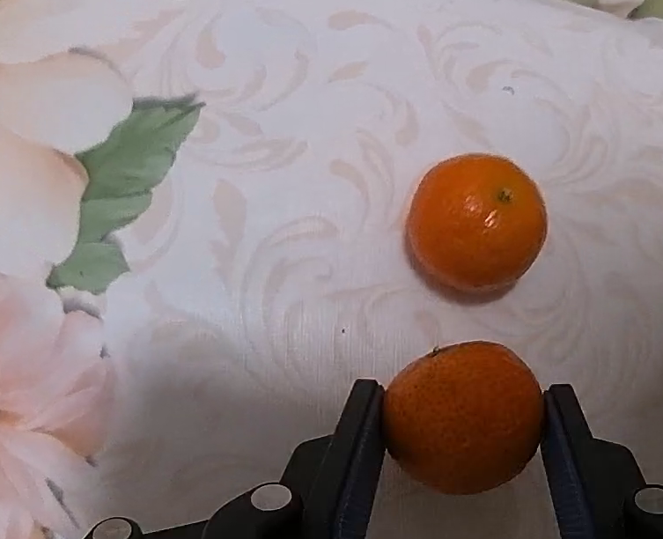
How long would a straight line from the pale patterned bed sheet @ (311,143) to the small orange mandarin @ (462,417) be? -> 9.8 cm.
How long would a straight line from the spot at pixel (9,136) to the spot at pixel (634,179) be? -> 21.9 cm.
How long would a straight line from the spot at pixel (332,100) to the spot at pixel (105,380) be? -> 10.9 cm.
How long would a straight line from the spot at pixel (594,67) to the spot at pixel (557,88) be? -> 2.4 cm.
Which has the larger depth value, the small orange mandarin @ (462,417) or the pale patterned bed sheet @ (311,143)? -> The pale patterned bed sheet.
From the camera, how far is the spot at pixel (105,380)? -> 13.7 cm.
